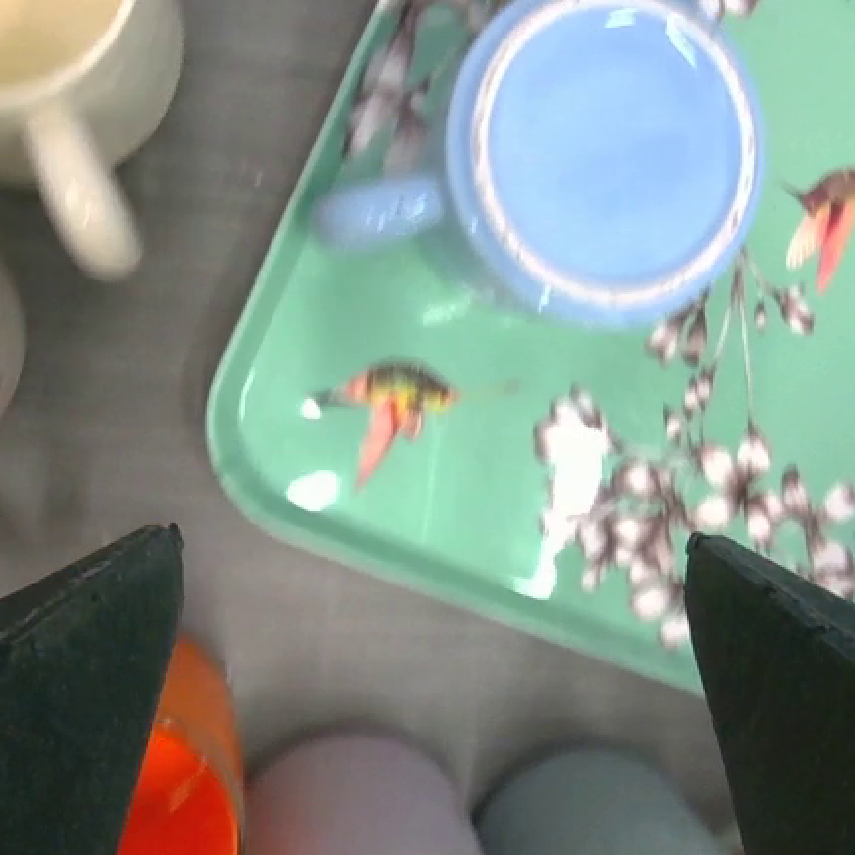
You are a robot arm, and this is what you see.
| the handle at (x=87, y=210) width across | 2cm |
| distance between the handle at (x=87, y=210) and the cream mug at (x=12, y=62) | 4cm |
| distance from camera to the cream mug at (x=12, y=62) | 22cm |
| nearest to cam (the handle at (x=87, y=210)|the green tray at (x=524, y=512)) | the handle |
